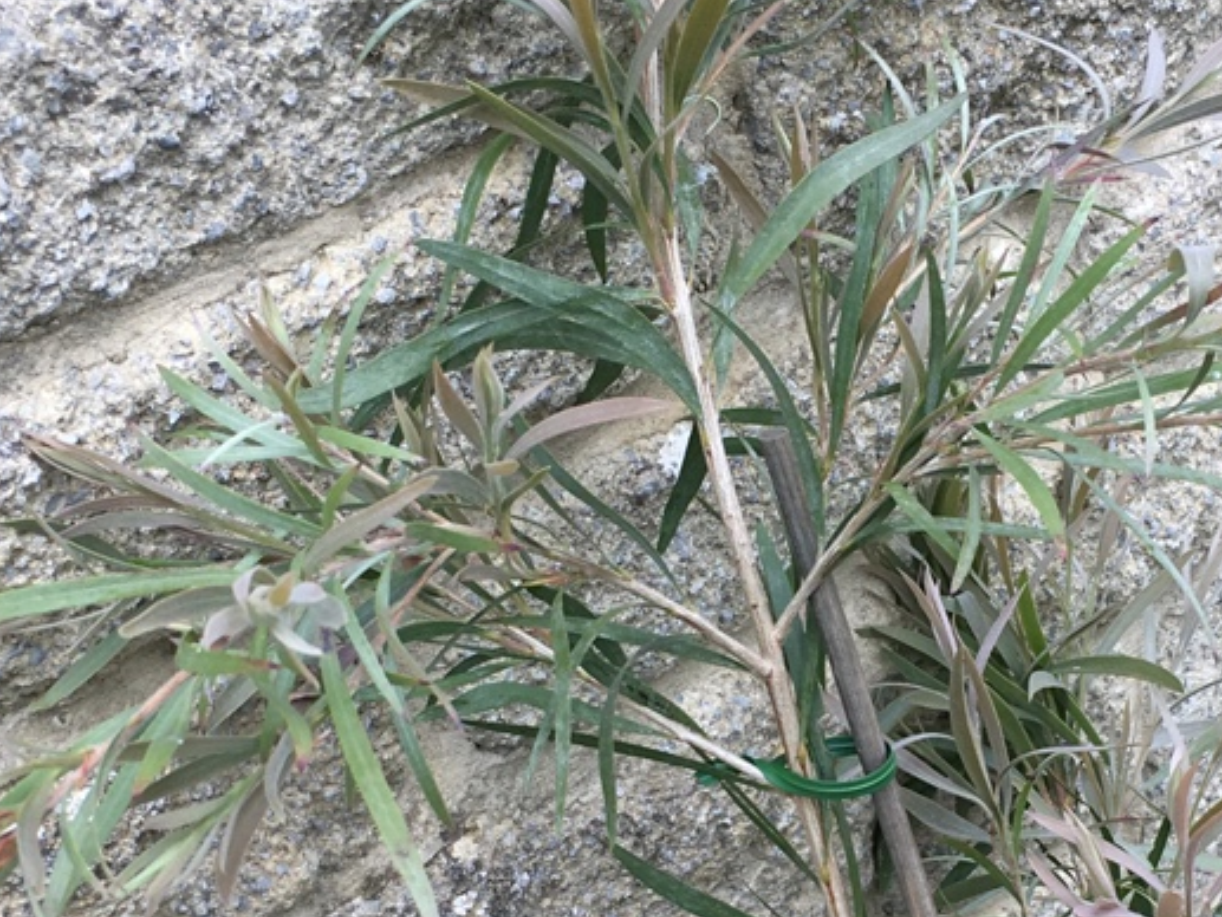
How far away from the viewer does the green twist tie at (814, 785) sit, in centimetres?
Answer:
approximately 91.1cm
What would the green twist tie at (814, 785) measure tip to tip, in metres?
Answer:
approximately 0.056m
